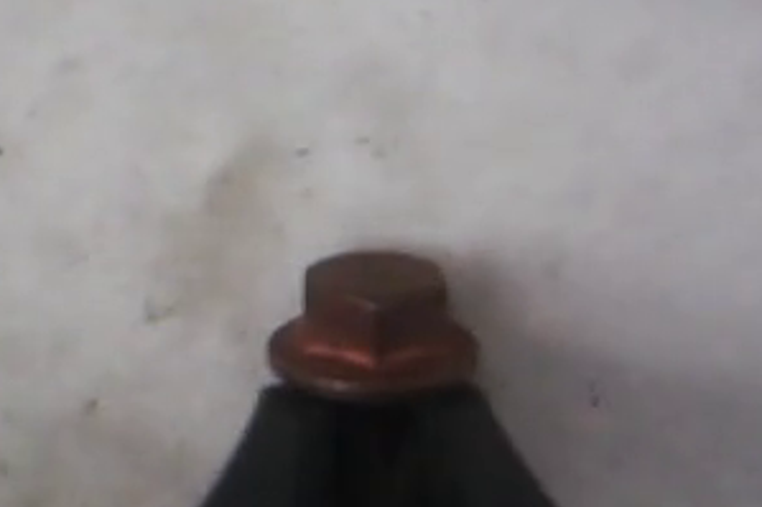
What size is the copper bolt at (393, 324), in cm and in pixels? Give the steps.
Actual size ~ 1.6 cm
Edge pixels: (286, 324), (462, 324)
Size in pixels = 462 - 286 = 176 px
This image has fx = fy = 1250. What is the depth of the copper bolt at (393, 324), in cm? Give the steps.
Depth = focal length * actual size / size in pixels = 1250 * 1.6 / 176 = 11.4 cm
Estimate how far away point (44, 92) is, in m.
0.130
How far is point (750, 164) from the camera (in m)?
0.123
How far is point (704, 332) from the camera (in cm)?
12.6
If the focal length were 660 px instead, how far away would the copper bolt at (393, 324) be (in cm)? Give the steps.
Depth = focal length * actual size / size in pixels = 660 * 1.6 / 176 = 6.0 cm
